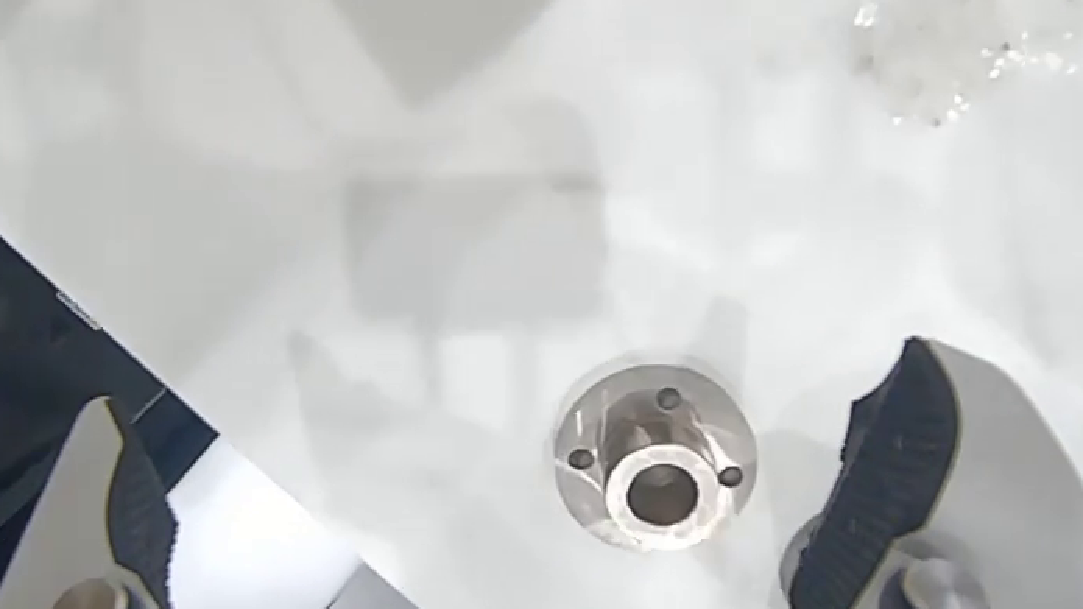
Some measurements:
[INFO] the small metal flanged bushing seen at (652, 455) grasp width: 5.9 centimetres
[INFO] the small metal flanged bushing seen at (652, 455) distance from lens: 19.6 centimetres
